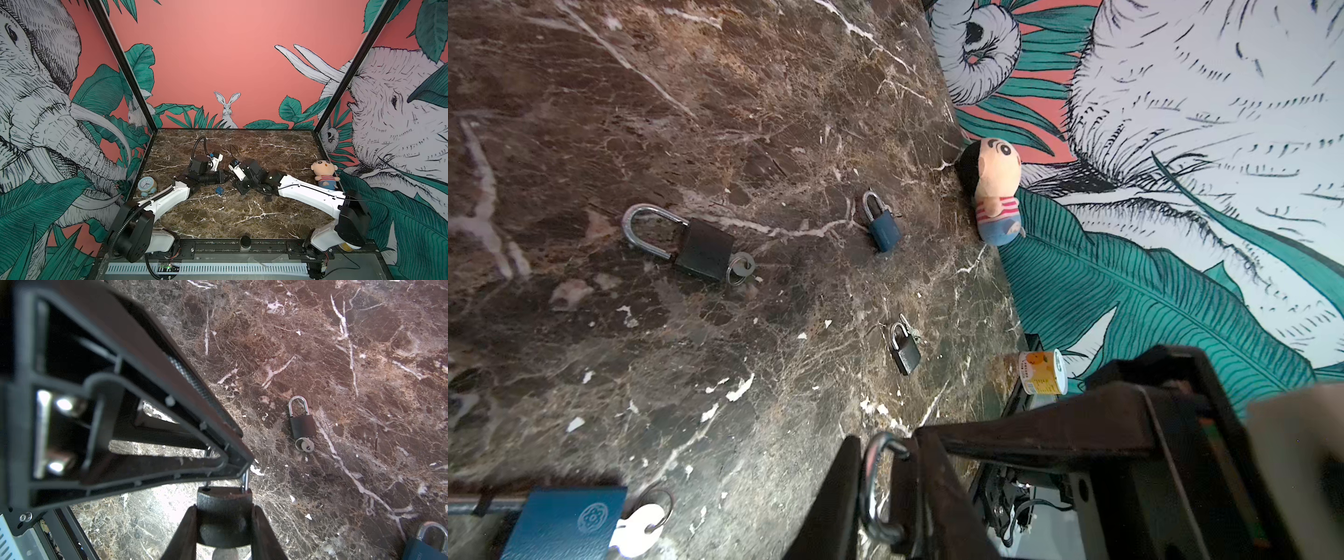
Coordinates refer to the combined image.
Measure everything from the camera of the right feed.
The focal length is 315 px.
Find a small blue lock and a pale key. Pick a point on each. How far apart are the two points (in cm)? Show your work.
Small blue lock: at (882, 227), depth ~ 34.1 cm
Pale key: at (640, 526), depth ~ 15.4 cm
Offset across the image ~ 19.8 cm
Depth offset = 34.1 - 15.4 = 18.7 cm
Straight-line distance = sqrt(offset across the image**2 + depth offset**2) = sqrt(19.8**2 + 18.7**2) = 27.2 cm
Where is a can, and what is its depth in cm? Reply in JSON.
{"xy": [1042, 371], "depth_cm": 56.2}
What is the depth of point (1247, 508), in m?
0.09
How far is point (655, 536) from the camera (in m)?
0.16
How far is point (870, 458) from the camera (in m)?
0.09
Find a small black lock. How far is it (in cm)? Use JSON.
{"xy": [904, 351], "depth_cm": 33.1}
